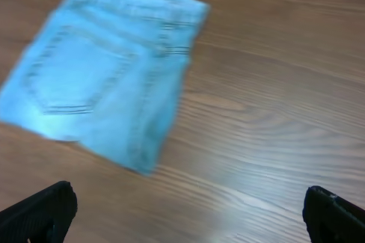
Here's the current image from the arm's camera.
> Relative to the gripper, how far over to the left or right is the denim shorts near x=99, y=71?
Left 0.129 m
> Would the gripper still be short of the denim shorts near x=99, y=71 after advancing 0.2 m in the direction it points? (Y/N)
Y
